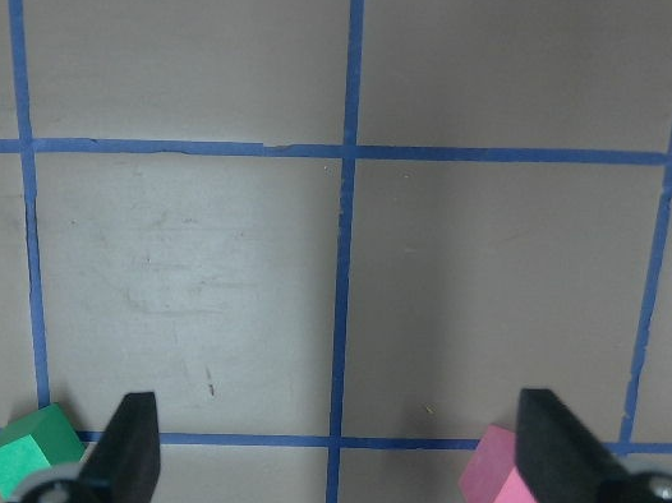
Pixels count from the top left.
Centering the tool tip on the pink cube located at <500, 495> calls for a sideways translation of 13.4 cm right.
Aiming the tool tip at the green cube located at <31, 450> without moving forward requires 21.4 cm left and 16.3 cm down.
Measured in the wrist cam image, the pink cube located at <500, 495>'s vertical distance from the end effector's aim line is 19.1 cm down.
The approach depth from the fingertips to the green cube located at <31, 450> is about 25.6 cm.
